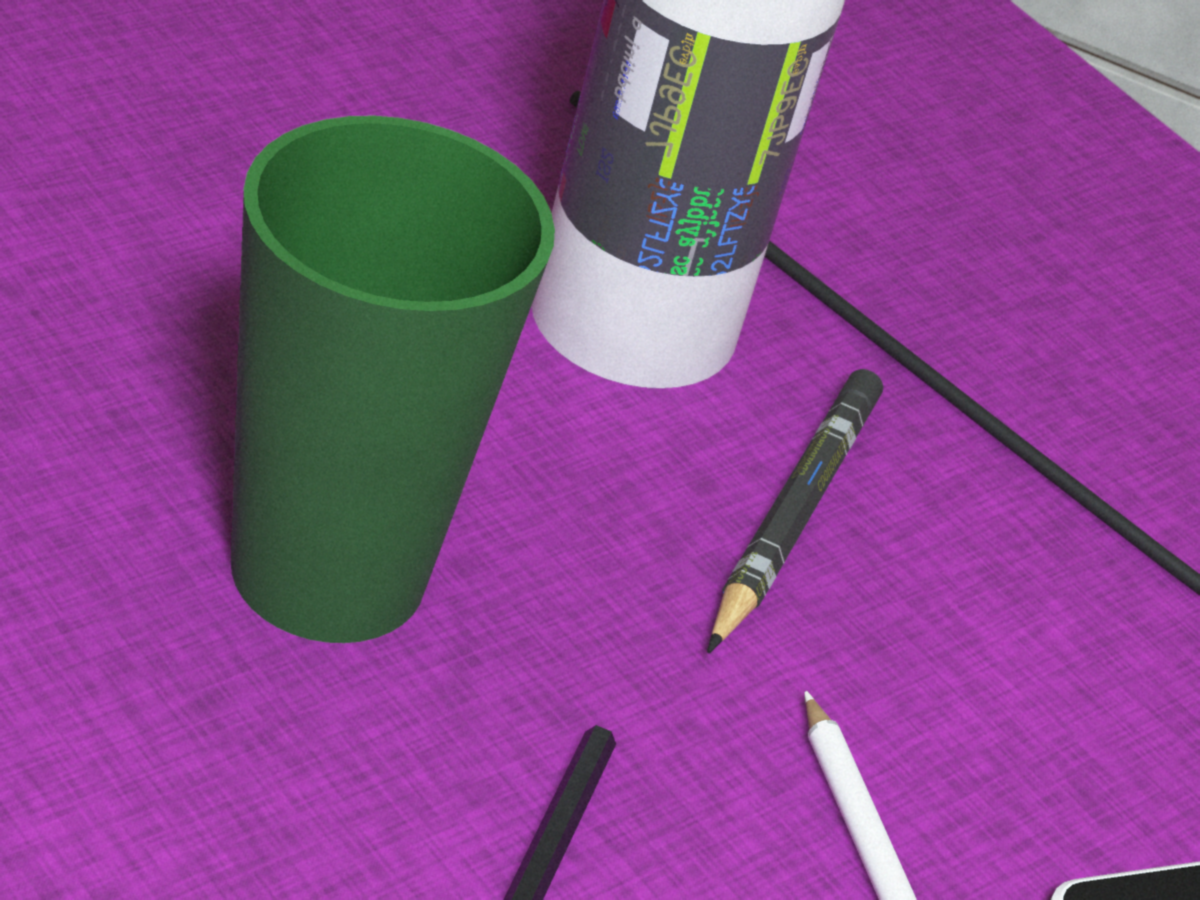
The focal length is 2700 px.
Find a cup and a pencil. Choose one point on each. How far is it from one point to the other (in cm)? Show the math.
Cup: pixel (366, 369), depth ≈ 58.3 cm
Pencil: pixel (796, 502), depth ≈ 71.0 cm
Gap across the image ≈ 10.7 cm
Depth gap = 71.0 - 58.3 = 12.7 cm
Total distance = sqrt(gap across the image^2 + depth gap^2) = sqrt(10.7^2 + 12.7^2) = 16.6 cm
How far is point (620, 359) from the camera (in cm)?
74.2
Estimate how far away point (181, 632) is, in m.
0.644
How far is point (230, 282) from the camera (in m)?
0.744
